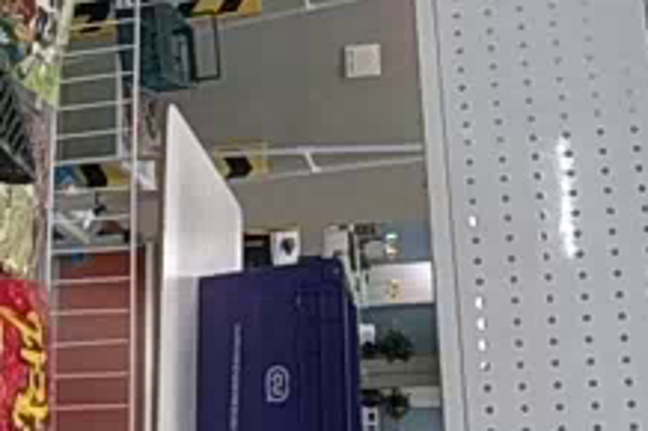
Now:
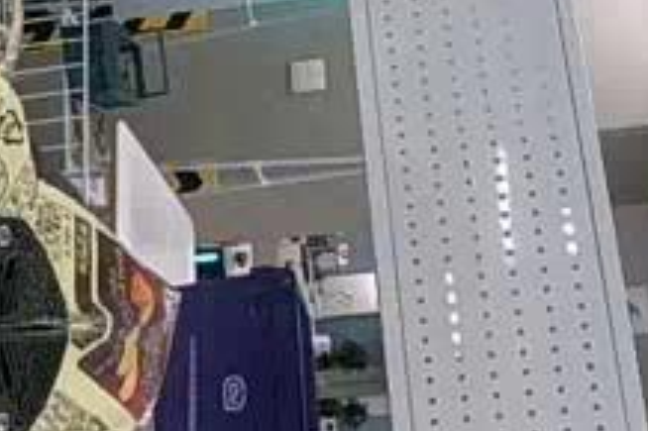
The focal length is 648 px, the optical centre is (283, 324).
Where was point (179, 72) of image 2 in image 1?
[232, 56]
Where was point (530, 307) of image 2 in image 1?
[600, 313]
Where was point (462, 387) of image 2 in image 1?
[522, 397]
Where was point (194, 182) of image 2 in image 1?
[244, 168]
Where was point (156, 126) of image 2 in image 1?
[206, 110]
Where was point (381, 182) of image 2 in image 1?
[442, 175]
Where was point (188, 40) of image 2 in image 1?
[243, 23]
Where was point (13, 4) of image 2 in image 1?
out of view
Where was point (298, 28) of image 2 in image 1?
[354, 11]
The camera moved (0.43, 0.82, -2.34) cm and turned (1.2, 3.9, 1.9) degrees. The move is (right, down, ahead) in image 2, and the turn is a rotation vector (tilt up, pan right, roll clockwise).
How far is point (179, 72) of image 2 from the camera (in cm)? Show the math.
In image 1: (232, 56)
Lens distortion: small
With the camera's turn undone = (232, 56) rotated by (-1.2, -3.9, -1.9) degrees = (179, 72)
Parallax in x = 179 - 179 = 0 px, too small to triangulate
Depth ≈ 248.3 cm
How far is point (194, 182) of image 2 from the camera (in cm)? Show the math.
In image 1: (244, 168)
Lens distortion: small
With the camera's turn undone = (244, 168) rotated by (-1.2, -3.9, -1.9) degrees = (195, 183)
Parallax in x = 195 - 194 = 1 px, too small to triangulate
Depth ≈ 242.3 cm
